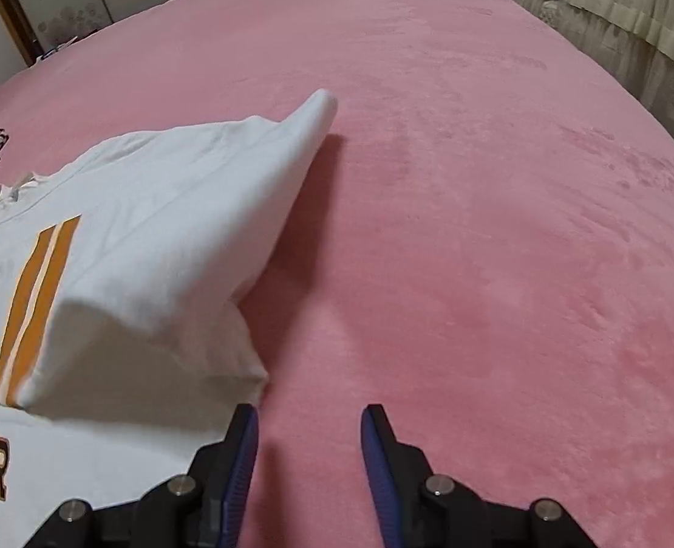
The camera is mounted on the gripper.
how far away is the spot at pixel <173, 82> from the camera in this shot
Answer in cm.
35.6 centimeters
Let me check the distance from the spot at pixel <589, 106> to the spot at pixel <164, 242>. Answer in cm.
33.3 centimeters
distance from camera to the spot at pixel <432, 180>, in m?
0.199 meters
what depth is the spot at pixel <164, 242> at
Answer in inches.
4.1 inches
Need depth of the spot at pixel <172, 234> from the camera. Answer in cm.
10.7 centimeters
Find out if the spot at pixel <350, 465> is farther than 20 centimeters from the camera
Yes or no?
no
